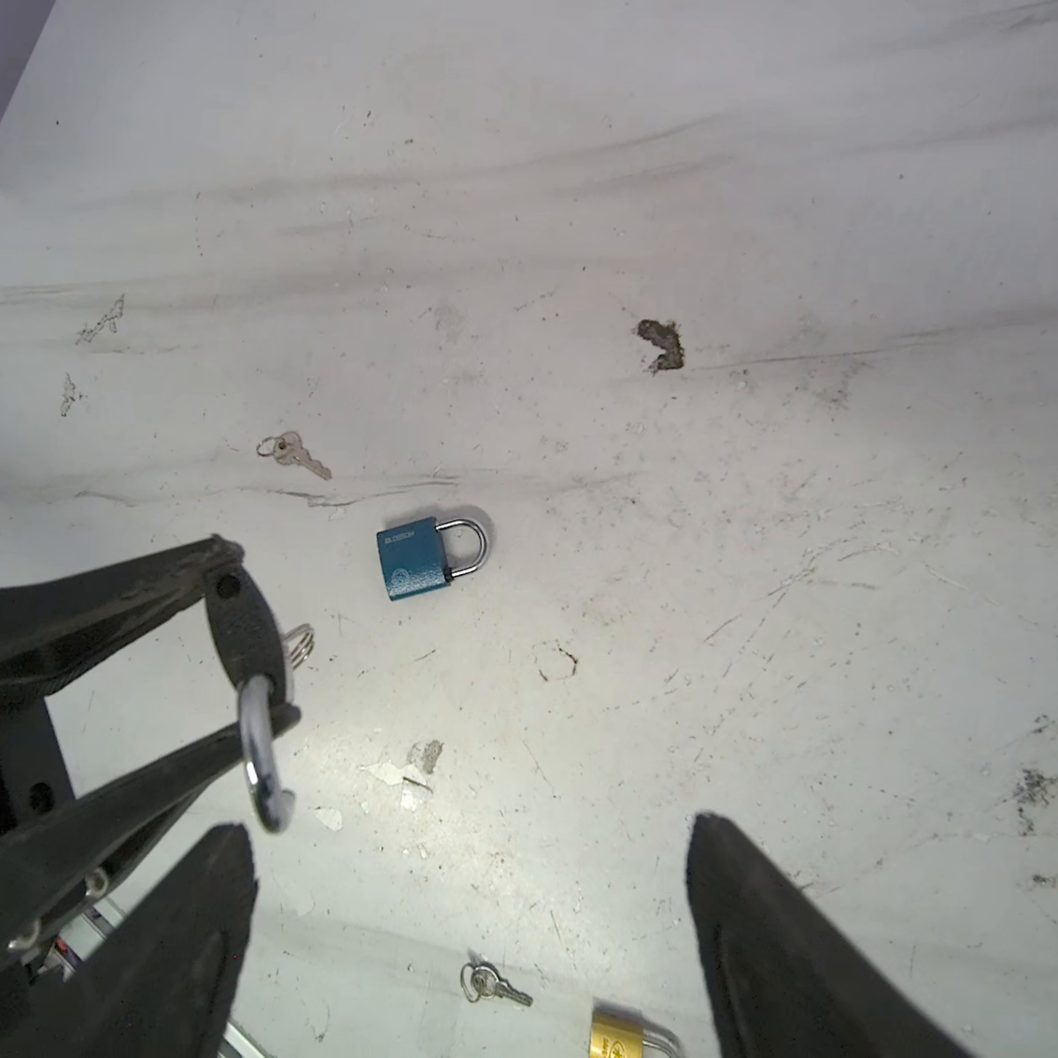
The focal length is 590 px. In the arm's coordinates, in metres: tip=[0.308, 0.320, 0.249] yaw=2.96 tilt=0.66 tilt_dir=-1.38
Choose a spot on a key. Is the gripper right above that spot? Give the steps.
Key: at (482, 982)
Where the gripper would land: (576, 674)
Gap right in the picture ≈ -0.053 m
Gap up in the picture ≈ -0.149 m
Picture right, in the arm's axes = (cos(yaw), sin(yaw)) = (cos(2.96), sin(2.96)) = (-0.984, 0.181)
Picture up, in the arm's axes = (-sin(yaw), cos(yaw)) = (-0.181, -0.984)
Move = gap right * picture right + gap up * picture up = -0.053 * (-0.984, 0.181) + (-0.149) * (-0.181, -0.984) = (0.079, 0.137) m
Target = tip + move = (0.308, 0.320) + (0.079, 0.137) = (0.387, 0.457) m
Length of the move = sqrt(0.079^2 + 0.137^2) = 0.158 m
Lined up (within 0.02 m)? 0.158 >= 0.02, so no
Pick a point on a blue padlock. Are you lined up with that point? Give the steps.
Blue padlock: at (417, 570)
Where the gripper would land: (576, 674)
Gap right in the picture ≈ -0.083 m
Gap up in the picture ≈ 0.053 m
Picture right, in the arm's axes = (cos(yaw), sin(yaw)) = (cos(2.96), sin(2.96)) = (-0.984, 0.181)
Picture up, in the arm's axes = (-sin(yaw), cos(yaw)) = (-0.181, -0.984)
Move = gap right * picture right + gap up * picture up = -0.083 * (-0.984, 0.181) + 0.053 * (-0.181, -0.984) = (0.072, -0.067) m
Target = tip + move = (0.308, 0.320) + (0.072, -0.067) = (0.380, 0.253) m
Length of the move = sqrt(0.072^2 + (-0.067)^2) = 0.098 m
Lined up (within 0.02 m)? 0.098 >= 0.02, so no
